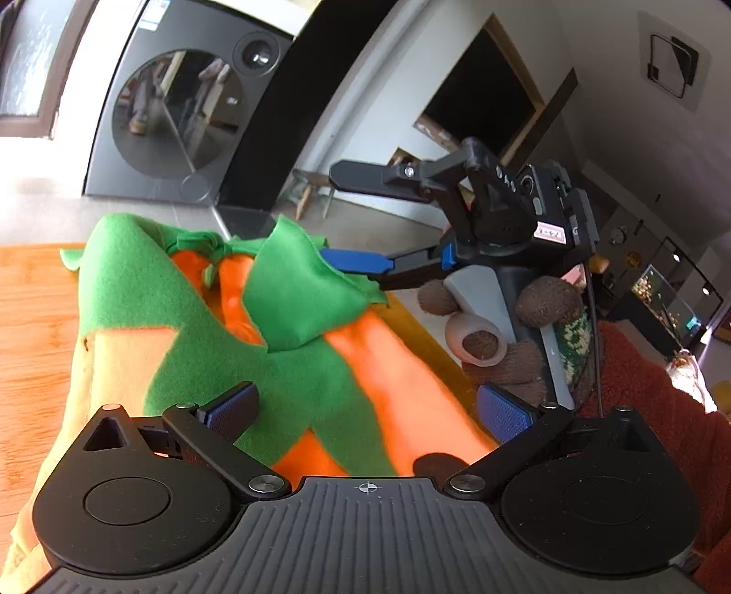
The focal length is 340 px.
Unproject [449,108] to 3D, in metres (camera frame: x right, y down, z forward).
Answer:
(0.706, -1.621, 2.487)

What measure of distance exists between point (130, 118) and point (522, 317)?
4.375 feet

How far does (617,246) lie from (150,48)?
24.646ft

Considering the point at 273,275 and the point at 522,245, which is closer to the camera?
the point at 522,245

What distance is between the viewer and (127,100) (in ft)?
2.70

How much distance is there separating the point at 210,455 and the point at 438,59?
2700 mm

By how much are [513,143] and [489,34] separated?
165.2 centimetres

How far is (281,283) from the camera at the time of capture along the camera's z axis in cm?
23.8

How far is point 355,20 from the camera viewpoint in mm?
1124

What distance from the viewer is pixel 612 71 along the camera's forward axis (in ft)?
7.68

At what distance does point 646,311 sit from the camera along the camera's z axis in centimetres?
254.0

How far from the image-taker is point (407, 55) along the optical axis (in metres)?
1.83

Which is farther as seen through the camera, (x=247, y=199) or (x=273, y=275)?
(x=247, y=199)

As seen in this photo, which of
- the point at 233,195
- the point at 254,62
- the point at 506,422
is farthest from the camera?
the point at 233,195

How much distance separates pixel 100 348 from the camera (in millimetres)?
124

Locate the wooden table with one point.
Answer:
(36, 311)

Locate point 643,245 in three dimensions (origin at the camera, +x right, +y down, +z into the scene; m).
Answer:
(5.388, -1.104, 4.970)

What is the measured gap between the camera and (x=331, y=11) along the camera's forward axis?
1032mm
